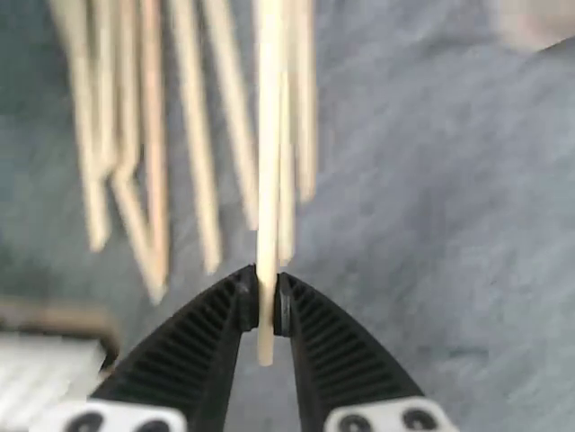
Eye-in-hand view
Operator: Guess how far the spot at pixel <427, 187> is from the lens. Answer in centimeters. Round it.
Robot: 20 cm
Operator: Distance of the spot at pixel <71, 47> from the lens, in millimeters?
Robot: 152 mm
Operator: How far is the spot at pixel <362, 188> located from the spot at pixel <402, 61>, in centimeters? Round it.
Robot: 6 cm
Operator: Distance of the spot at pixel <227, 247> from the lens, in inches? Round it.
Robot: 7 in
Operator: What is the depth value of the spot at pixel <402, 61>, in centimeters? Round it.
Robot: 18 cm
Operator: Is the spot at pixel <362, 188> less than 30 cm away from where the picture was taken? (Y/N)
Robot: Y
